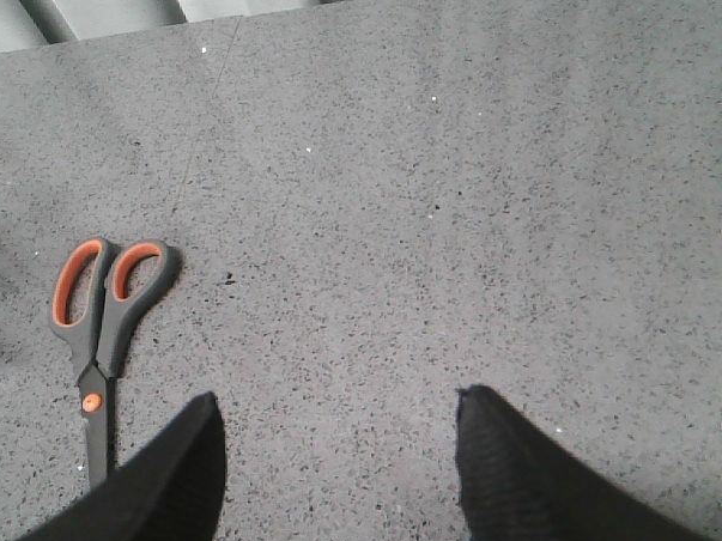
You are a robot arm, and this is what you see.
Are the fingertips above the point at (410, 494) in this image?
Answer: Yes.
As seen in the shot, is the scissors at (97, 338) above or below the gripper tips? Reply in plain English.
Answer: In the shot, the scissors at (97, 338) is above the gripper tips.
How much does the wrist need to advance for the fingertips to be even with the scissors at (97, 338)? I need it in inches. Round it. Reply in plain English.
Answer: The gripper's remaining advance to be level with the scissors at (97, 338) is 8 inches.
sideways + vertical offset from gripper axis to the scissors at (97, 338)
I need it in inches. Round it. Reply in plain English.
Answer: The in-plane displacement from the gripper axis to the scissors at (97, 338) amounts to 6 inches to the left and 3 inches down.
